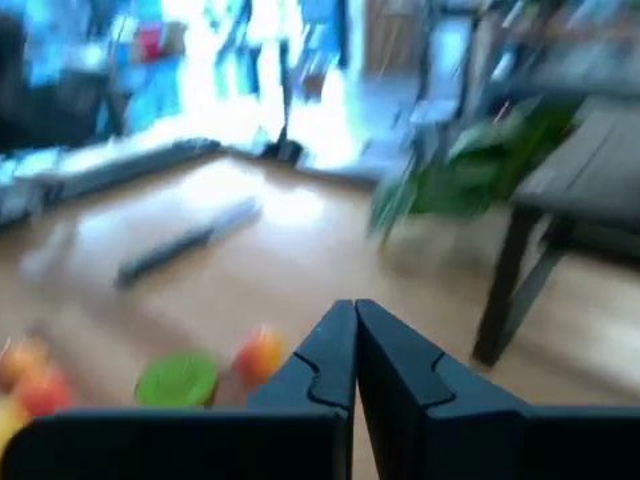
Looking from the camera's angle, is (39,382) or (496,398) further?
(39,382)

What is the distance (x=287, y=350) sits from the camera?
34.4cm

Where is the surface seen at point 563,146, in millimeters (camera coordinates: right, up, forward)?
(190, 73, 335)

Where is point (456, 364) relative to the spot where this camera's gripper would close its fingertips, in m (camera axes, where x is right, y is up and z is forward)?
(0.012, -0.002, -0.039)

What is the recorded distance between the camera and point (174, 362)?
0.290m

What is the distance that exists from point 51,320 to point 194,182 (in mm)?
331

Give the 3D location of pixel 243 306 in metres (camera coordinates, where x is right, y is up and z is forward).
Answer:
(-0.070, -0.060, 0.395)

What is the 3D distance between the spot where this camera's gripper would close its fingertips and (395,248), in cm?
37.3

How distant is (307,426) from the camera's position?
3.4cm

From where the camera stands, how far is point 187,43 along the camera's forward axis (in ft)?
8.097

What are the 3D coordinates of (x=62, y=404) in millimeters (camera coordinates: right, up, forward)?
(-169, -108, 280)

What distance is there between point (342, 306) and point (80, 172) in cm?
68.5

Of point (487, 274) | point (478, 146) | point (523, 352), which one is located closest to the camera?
point (523, 352)

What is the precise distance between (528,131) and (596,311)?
0.168 metres

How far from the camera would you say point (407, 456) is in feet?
0.211

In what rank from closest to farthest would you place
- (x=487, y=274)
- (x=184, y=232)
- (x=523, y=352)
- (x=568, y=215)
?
(x=568, y=215), (x=523, y=352), (x=487, y=274), (x=184, y=232)

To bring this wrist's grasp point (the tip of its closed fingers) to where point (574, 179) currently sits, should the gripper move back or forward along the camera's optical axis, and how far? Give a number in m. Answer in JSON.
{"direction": "forward", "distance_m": 0.162}

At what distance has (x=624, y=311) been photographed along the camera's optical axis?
0.372m

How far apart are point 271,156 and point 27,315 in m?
0.438

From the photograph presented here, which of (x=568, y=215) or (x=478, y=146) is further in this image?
(x=478, y=146)

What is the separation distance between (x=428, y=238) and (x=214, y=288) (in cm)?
24.4

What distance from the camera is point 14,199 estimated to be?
0.550 metres

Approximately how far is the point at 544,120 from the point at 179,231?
40.7cm

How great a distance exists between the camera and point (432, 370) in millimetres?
67

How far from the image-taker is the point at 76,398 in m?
0.307

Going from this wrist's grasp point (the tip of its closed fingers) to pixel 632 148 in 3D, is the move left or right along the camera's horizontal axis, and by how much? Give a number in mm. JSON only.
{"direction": "right", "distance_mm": 219}
